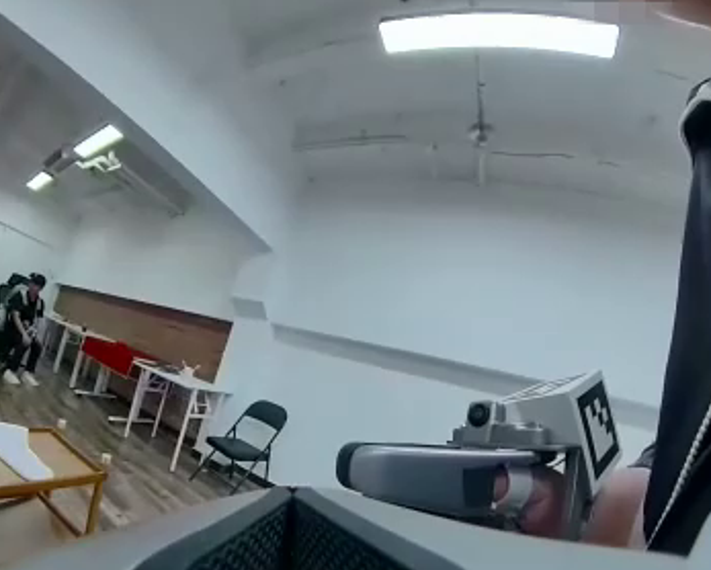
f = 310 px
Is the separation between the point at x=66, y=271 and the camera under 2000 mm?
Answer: Nope
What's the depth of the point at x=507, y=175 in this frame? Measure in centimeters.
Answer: 267 cm
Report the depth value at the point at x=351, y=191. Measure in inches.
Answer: 120 in
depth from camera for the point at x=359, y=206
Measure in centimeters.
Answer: 297 cm
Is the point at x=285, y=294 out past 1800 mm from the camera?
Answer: Yep
